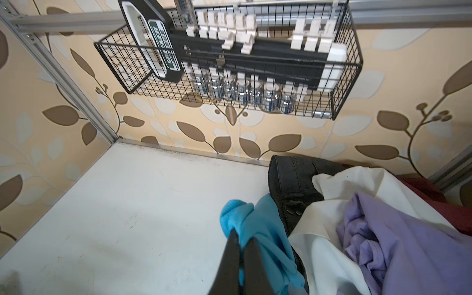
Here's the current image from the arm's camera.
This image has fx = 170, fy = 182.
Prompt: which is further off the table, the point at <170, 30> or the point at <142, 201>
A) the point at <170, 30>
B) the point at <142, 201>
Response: A) the point at <170, 30>

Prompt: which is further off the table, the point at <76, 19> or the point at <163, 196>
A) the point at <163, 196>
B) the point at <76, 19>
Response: B) the point at <76, 19>

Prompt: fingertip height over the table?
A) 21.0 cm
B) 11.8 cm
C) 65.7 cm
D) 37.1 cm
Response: D) 37.1 cm

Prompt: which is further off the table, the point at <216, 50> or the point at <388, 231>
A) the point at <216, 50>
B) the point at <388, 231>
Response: A) the point at <216, 50>

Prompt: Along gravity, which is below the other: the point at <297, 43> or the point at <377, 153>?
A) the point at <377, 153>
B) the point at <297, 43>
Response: A) the point at <377, 153>

